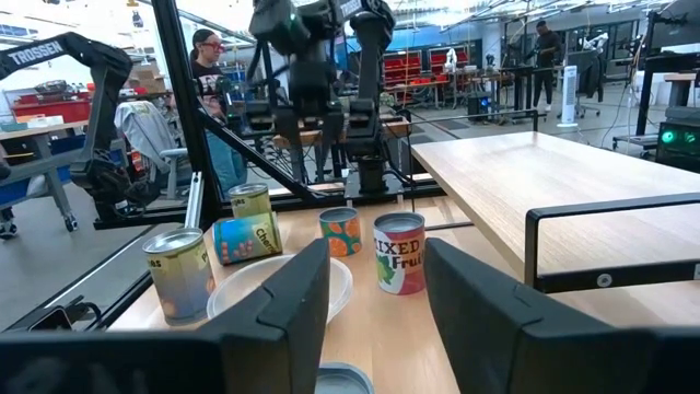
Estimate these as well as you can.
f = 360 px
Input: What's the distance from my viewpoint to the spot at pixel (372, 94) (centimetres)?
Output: Approximately 71.4 centimetres.
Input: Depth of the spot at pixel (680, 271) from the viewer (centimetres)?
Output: Its depth is about 18.3 centimetres.
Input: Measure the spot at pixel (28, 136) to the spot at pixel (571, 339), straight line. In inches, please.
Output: Somewhere around 154.0 inches.
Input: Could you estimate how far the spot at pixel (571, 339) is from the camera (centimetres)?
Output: Depth: 4.9 centimetres.
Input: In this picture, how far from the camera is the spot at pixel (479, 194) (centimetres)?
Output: The depth is 31.5 centimetres.
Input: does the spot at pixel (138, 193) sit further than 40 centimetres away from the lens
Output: yes
